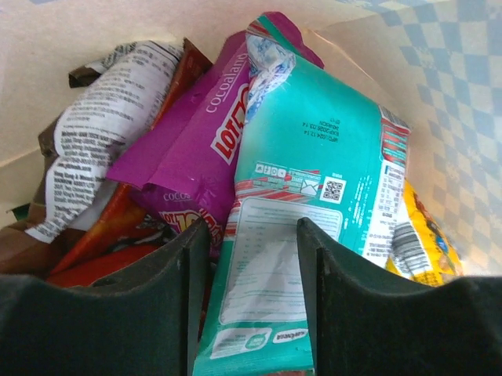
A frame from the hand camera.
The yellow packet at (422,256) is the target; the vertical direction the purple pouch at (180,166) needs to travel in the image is down.
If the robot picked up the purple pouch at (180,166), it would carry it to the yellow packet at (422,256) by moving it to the right in the frame.
